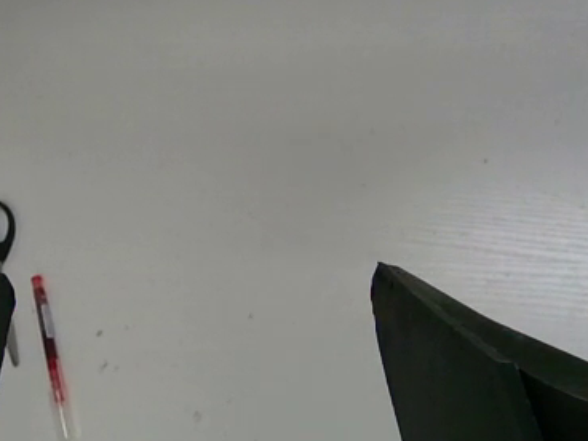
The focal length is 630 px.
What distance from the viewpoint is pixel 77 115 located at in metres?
0.573

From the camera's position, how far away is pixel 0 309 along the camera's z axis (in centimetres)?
13.5

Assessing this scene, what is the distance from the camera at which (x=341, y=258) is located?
1.549 feet

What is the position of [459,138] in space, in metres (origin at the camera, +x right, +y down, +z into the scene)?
(0.120, -0.061, 0.480)

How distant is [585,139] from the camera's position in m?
0.459

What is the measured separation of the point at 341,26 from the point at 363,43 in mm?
27

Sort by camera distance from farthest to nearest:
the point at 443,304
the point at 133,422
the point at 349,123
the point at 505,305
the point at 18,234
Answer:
the point at 18,234 > the point at 349,123 > the point at 133,422 > the point at 505,305 > the point at 443,304

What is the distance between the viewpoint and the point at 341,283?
466mm

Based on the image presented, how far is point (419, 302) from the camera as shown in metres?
0.121

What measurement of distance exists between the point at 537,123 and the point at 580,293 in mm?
123

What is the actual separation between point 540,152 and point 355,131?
0.431 feet

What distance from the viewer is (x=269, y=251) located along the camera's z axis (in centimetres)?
48.6

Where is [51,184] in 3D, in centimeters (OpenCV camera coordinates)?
(-22.1, -3.3, 55.6)

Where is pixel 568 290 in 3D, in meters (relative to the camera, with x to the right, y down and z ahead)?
(0.175, 0.044, 0.431)

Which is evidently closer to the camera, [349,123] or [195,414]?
[195,414]

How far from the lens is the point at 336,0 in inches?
21.40

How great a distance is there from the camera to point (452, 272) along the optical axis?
45.1 centimetres

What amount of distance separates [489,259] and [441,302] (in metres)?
0.344

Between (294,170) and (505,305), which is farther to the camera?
(294,170)

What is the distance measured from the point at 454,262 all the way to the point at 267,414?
0.167 metres

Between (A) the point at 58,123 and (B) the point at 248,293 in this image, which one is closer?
(B) the point at 248,293

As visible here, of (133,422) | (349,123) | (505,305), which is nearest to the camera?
(505,305)

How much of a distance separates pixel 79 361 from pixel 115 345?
0.035 metres
